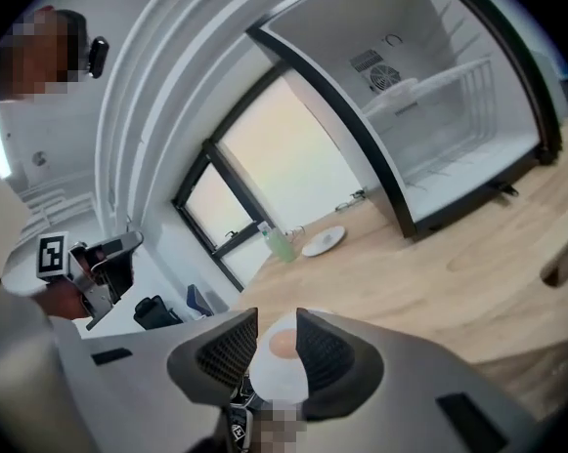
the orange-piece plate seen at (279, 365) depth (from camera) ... 6.3 inches.
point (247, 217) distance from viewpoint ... 52.5 inches.
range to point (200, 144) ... 43.5 inches.
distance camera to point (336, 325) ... 2.8 inches.
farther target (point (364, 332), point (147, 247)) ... Point (147, 247).
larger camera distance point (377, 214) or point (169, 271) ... Point (169, 271).
